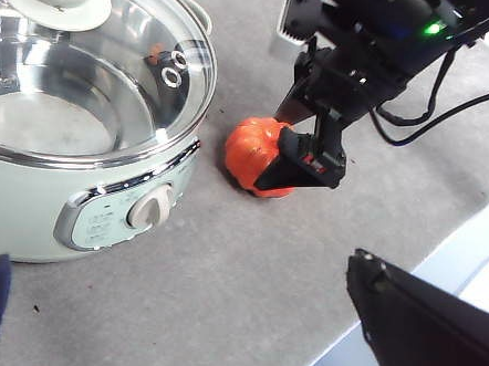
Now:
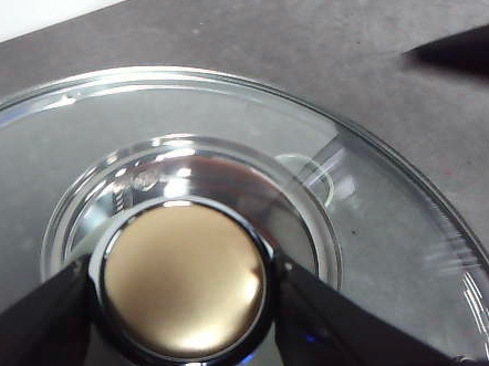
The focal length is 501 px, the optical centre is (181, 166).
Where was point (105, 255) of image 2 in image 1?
moved
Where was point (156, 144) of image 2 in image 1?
out of view
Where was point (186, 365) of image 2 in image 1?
moved
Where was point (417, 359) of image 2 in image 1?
on the gripper
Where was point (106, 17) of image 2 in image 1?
out of view
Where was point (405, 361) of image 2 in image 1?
on the gripper
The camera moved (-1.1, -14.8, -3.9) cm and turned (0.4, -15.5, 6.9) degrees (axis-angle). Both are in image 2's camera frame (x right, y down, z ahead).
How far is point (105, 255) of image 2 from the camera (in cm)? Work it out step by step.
Same point in image 1: it moved, so can't triangulate
Estimated depth ≈ 11.4 cm
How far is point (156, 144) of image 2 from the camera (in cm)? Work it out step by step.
Same point in image 1: out of view, so can't triangulate
Estimated depth ≈ 20.4 cm
